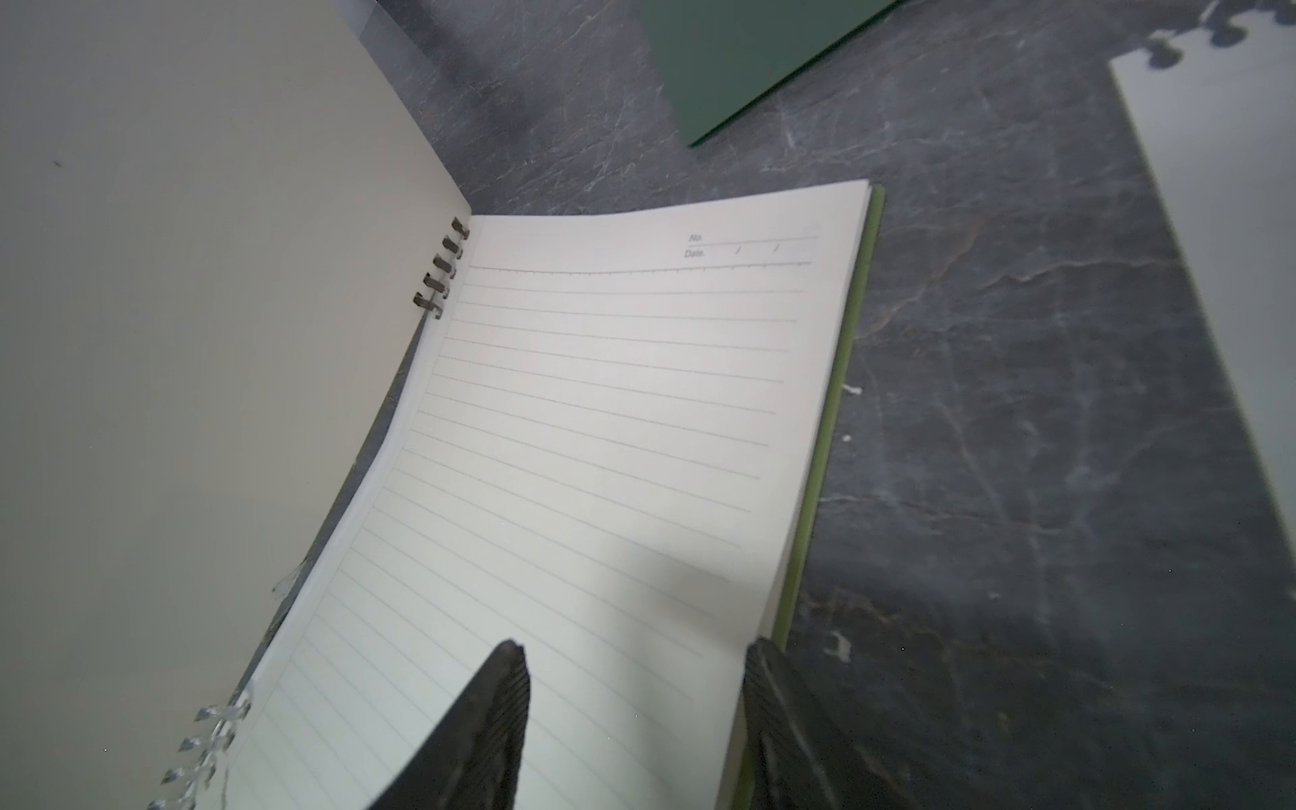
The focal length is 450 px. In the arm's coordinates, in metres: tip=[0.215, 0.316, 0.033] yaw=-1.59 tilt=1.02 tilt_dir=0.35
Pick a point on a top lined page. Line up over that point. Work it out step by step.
Top lined page: pixel (574, 510)
Where the gripper would land: (683, 660)
Error right in the image ≈ -0.034 m
Error up in the image ≈ 0.037 m
Image right, in the arm's axes = (cos(yaw), sin(yaw)) = (cos(-1.59), sin(-1.59)) = (-0.019, -1.000)
Image up, in the arm's axes = (-sin(yaw), cos(yaw)) = (1.000, -0.019)
Move = error right × image right + error up × image up = -0.034 × (-0.019, -1.000) + 0.037 × (1.000, -0.019) = (0.038, 0.033) m
New position = tip + move = (0.215, 0.316) + (0.038, 0.033) = (0.253, 0.349) m
Length of the move = √(0.038² + 0.033²) = 0.050 m
Lined up before the move (within 0.02 m)? 0.050 ≥ 0.02, so no
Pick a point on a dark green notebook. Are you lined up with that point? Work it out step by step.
Dark green notebook: pixel (726, 48)
Where the gripper would land: (683, 660)
Error right in the image ≈ 0.031 m
Error up in the image ≈ 0.199 m
Image right, in the arm's axes = (cos(yaw), sin(yaw)) = (cos(-1.59), sin(-1.59)) = (-0.019, -1.000)
Image up, in the arm's axes = (-sin(yaw), cos(yaw)) = (1.000, -0.019)
Move = error right × image right + error up × image up = 0.031 × (-0.019, -1.000) + 0.199 × (1.000, -0.019) = (0.198, -0.035) m
New position = tip + move = (0.215, 0.316) + (0.198, -0.035) = (0.413, 0.281) m
Length of the move = √(0.198² + (-0.035)²) = 0.201 m
Lined up (within 0.02 m)? 0.201 ≥ 0.02, so no
